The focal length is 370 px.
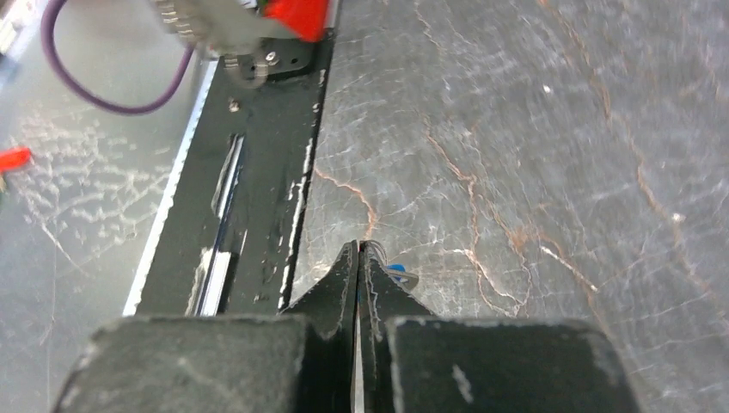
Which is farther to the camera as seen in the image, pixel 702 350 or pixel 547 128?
pixel 547 128

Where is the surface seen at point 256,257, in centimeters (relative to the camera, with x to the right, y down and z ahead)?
(-7.2, 3.4, 25.2)

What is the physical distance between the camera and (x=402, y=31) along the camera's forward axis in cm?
30.3

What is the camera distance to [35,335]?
0.279 meters

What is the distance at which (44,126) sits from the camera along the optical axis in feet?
1.312

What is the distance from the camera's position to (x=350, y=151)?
0.267 m

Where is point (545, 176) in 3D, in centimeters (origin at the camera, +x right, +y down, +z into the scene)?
(10.7, -1.8, 21.6)

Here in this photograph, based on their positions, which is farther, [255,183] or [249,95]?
[249,95]

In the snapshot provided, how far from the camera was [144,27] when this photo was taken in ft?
1.401

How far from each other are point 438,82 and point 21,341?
36.9cm

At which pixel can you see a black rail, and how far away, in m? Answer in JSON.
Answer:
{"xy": [258, 190], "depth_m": 0.276}

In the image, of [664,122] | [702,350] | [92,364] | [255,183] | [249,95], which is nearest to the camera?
[92,364]

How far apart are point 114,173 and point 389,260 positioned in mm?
269

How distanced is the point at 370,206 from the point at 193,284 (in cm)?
13.3

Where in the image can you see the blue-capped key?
(397,271)

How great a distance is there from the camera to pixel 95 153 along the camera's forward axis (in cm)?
35.2

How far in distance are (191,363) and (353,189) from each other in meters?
0.223

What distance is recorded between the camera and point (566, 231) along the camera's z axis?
20.0 cm

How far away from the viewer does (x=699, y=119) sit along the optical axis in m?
0.204
